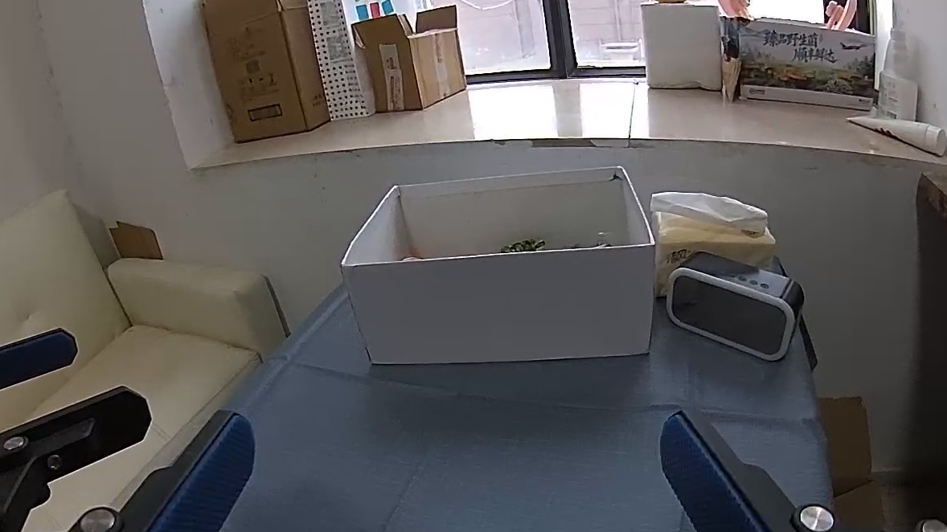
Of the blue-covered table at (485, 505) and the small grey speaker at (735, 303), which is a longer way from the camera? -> the small grey speaker
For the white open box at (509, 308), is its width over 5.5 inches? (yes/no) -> yes
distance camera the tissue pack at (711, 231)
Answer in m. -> 0.472 meters
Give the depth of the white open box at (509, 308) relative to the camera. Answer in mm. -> 441 millimeters
